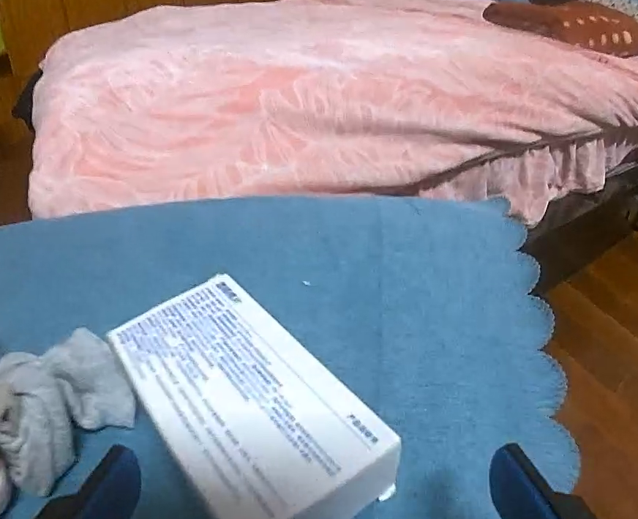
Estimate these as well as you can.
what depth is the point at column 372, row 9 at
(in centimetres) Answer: 133.0cm
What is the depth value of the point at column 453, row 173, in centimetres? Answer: 59.5cm
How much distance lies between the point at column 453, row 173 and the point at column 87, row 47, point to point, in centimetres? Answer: 95.4cm
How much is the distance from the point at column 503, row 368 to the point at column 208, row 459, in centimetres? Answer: 13.0cm
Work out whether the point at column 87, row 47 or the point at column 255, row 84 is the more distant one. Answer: The point at column 87, row 47
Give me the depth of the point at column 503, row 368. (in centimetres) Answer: 17.9cm
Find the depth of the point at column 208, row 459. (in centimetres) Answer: 11.5cm
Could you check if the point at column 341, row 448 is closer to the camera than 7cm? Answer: No
